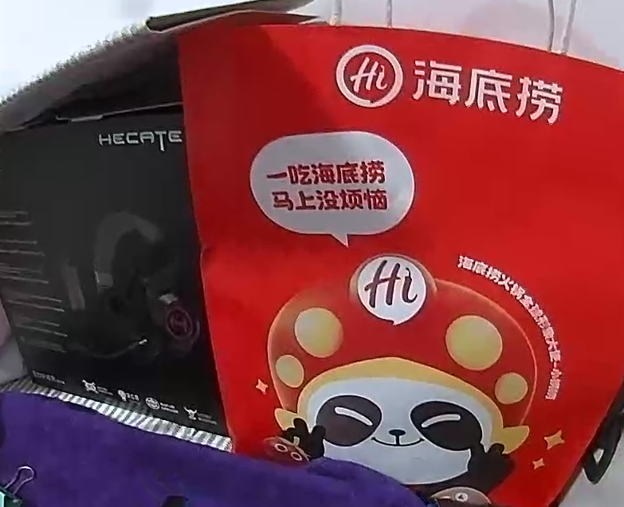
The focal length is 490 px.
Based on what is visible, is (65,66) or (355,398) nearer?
(65,66)

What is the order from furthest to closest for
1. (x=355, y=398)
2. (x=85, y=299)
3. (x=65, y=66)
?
(x=85, y=299)
(x=355, y=398)
(x=65, y=66)

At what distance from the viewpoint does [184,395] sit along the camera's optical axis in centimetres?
33.1

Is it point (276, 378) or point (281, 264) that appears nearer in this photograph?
point (281, 264)

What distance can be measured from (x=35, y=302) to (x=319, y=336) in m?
0.234

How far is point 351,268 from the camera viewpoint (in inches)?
9.16

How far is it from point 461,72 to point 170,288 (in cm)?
20.3

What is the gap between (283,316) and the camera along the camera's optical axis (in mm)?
254

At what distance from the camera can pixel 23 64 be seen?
1.258 feet

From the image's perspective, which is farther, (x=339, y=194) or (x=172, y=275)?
(x=172, y=275)

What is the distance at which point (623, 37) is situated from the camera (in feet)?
0.821

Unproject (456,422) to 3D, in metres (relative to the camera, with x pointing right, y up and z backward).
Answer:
(0.078, -0.088, -0.243)

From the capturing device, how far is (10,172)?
28.6 cm

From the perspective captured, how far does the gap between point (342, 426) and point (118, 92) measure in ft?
0.751

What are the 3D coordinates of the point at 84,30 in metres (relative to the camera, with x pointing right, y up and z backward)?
(-0.187, 0.204, -0.360)

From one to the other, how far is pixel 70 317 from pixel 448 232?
0.888ft

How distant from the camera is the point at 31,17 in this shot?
0.364 m

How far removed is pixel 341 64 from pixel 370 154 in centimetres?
4.1

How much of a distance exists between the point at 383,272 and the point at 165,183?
0.126m

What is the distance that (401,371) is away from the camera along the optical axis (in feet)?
0.790

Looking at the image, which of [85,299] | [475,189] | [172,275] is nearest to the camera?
[475,189]

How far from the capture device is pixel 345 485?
0.258 m

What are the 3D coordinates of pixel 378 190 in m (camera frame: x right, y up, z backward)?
(0.029, 0.028, -0.214)
